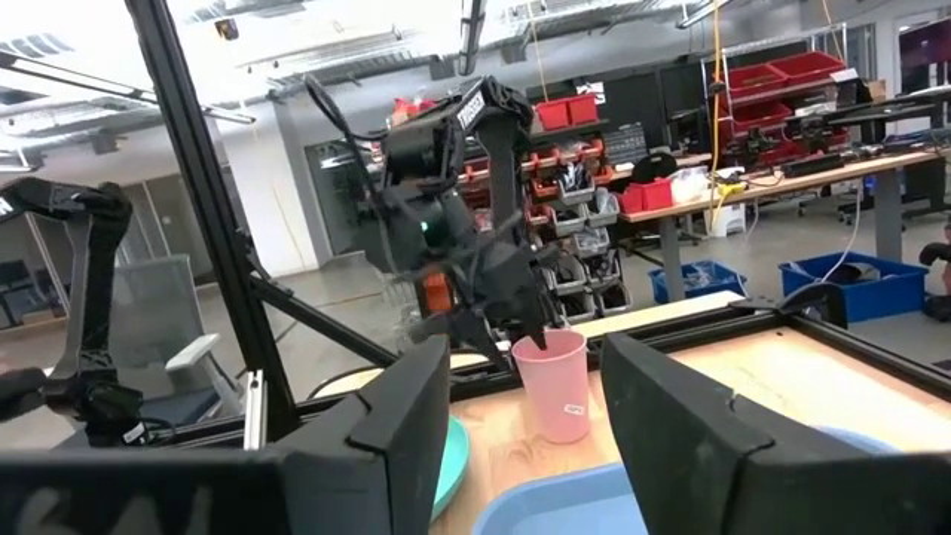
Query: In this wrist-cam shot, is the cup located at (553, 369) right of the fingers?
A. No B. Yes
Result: B
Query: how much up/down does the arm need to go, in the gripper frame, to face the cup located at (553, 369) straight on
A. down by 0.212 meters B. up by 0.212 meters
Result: A
